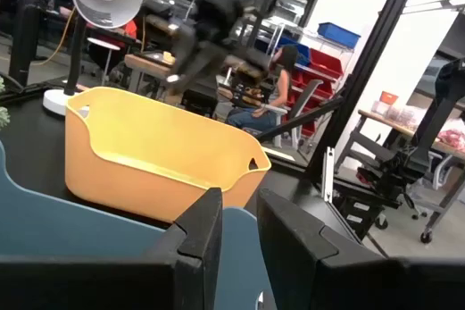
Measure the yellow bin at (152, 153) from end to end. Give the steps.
Actual span ~ 26.3 cm
Edge pixels: (66, 134), (256, 186)
Span in pixels = sqrt((256 - 66)**2 + (186 - 134)**2) = 197 px
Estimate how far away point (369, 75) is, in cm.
70.3
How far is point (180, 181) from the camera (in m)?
0.377
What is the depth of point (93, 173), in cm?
38.4
